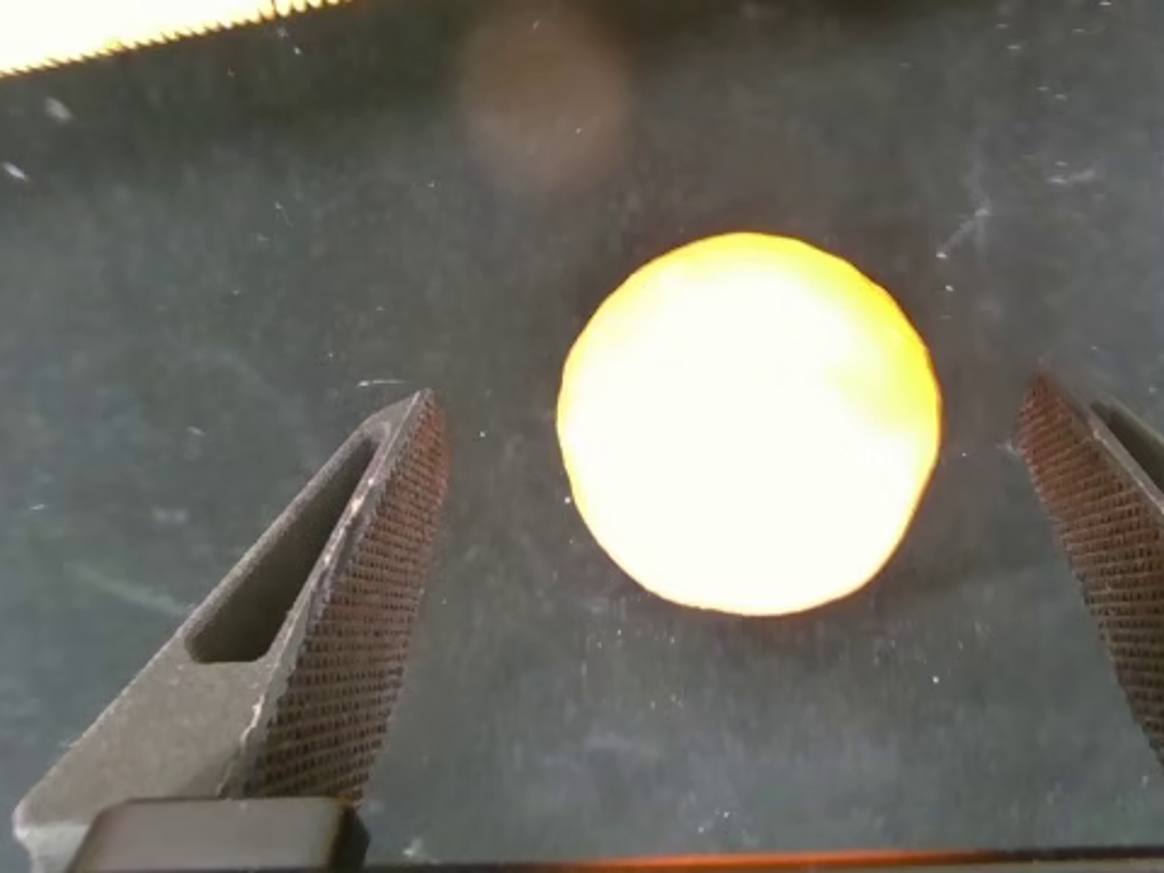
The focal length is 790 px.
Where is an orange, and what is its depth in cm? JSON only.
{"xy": [750, 411], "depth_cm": 13.0}
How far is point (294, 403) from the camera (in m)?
0.180
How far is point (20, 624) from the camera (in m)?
0.193
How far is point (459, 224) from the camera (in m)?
0.167
